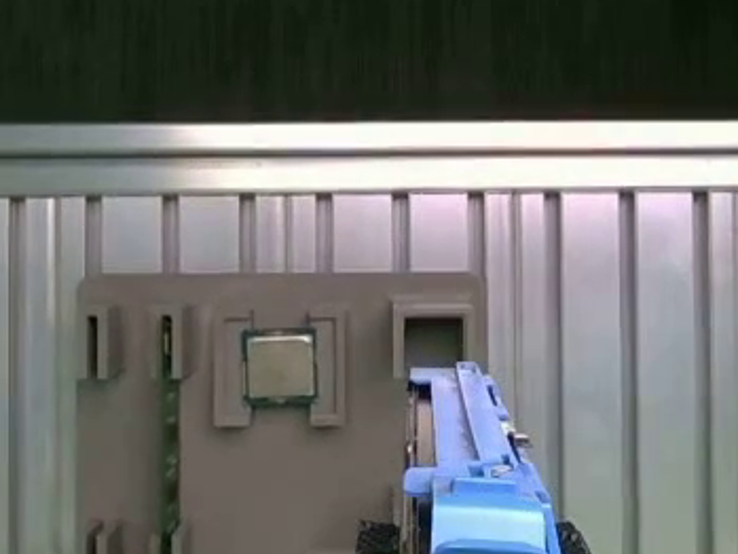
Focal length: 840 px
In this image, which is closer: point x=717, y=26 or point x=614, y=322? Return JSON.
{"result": "point x=614, y=322"}
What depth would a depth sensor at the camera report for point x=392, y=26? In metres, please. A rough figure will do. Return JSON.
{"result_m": 1.2}
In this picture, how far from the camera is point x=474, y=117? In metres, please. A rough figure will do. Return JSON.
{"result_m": 1.2}
